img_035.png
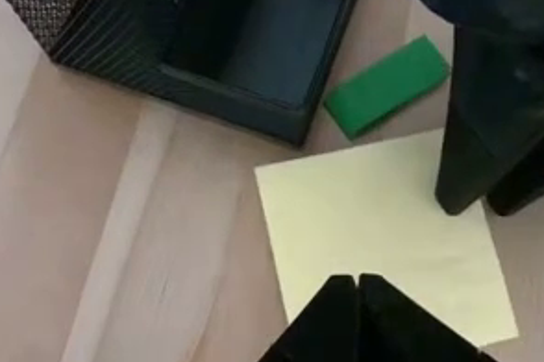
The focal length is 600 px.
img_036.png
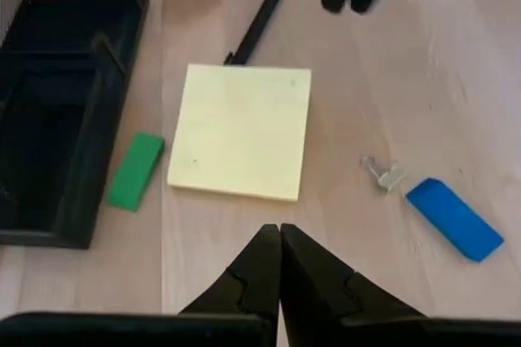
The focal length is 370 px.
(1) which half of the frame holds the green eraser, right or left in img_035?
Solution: right
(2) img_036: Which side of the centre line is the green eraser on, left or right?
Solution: left
